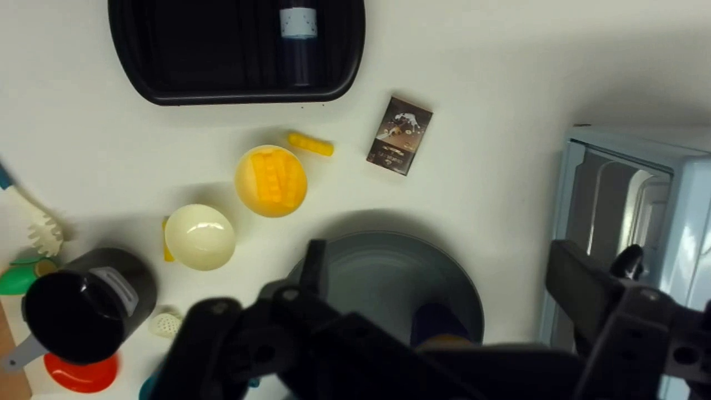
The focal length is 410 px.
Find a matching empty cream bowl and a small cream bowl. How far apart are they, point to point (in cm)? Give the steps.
Matching empty cream bowl: pixel (200, 245), depth ≈ 49.0 cm
Small cream bowl: pixel (245, 186), depth ≈ 44.5 cm
Gap in the image plane ≈ 9.6 cm
Depth gap = 49.0 - 44.5 = 4.5 cm
Straight-line distance = √(gap in the image plane² + depth gap²) = √(9.6² + 4.5²) = 10.6 cm
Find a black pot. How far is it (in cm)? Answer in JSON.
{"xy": [114, 277], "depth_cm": 43.6}
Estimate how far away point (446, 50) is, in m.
0.43
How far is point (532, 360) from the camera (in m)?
0.09
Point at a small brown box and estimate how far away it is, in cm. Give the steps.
Position in the image: (400, 136)
Edge pixels: (386, 168), (412, 104)
Size in pixels = √((412 - 386)² + (168 - 104)²) = 69 px
Physical size ≈ 7.4 cm
Depth = focal length · physical size / size in pixels = 410 · 7.4 / 69 = 44.0 cm
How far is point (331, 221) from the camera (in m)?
0.49
